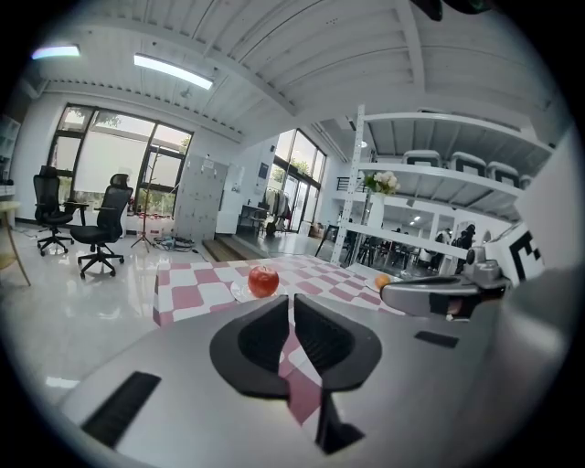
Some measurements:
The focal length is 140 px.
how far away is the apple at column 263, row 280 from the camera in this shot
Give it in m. The camera is 0.320 m from the apple at column 263, row 280.
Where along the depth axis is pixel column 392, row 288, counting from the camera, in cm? Estimated at 12.9 cm.
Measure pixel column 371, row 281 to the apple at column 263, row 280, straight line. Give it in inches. Somewhere around 20.8 in.
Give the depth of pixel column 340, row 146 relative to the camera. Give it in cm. About 551.8 cm from the camera.
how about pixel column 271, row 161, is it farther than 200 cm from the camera yes
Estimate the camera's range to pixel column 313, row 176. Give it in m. 6.060 m, roughly.
